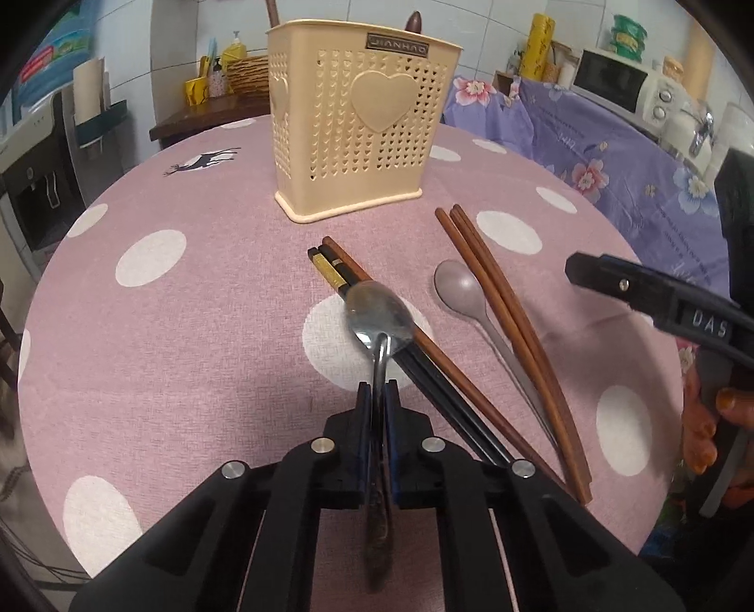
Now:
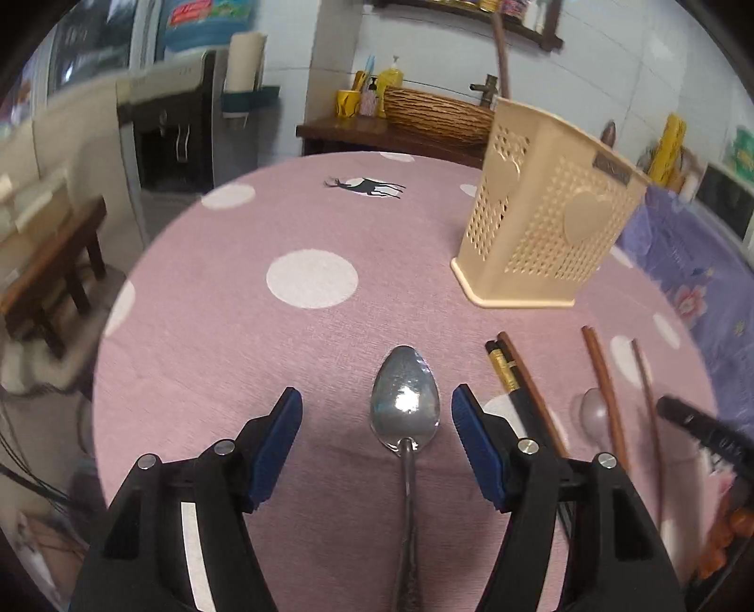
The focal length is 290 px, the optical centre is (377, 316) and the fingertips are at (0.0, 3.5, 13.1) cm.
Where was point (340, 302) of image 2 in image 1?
[172, 267]
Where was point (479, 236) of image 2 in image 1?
[282, 158]
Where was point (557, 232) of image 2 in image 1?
[354, 123]
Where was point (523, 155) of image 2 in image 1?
[286, 67]
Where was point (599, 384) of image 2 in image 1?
[462, 257]
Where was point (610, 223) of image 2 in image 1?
[423, 99]
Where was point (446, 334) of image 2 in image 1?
[267, 258]
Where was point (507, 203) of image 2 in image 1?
[287, 116]
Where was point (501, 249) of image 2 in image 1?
[300, 161]
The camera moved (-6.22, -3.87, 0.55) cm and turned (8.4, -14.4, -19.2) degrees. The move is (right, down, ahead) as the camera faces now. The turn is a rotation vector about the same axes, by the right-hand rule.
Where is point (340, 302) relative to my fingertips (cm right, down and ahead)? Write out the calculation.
Match in image 1: (172, 267)
Lens distortion: too large to triangulate
Depth by eye ≈ 20.2 cm
Right of the camera = (x − centre x) × depth / focal length = (340 − 377) × 20.2 / 290 = -2.6 cm
Down from the camera = (y − centre y) × depth / focal length = (302 − 316) × 20.2 / 290 = -1.0 cm
Offset = (right, down, depth) − fingertips = (-2.6, -1.0, 20.2) − (0.0, 3.5, 13.1) = (-2.6, -4.5, 7.1) cm
Between the fingers? no
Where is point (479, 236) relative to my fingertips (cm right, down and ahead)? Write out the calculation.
Match in image 1: (282, 158)
Lens distortion: too large to triangulate
Depth by eye ≈ 21.0 cm
Right of the camera ≈ 7.9 cm
Down from the camera ≈ -6.2 cm
Offset = (right, down, depth) − fingertips = (7.9, -6.2, 21.0) − (0.0, 3.5, 13.1) = (7.9, -9.7, 7.9) cm
Between the fingers? no
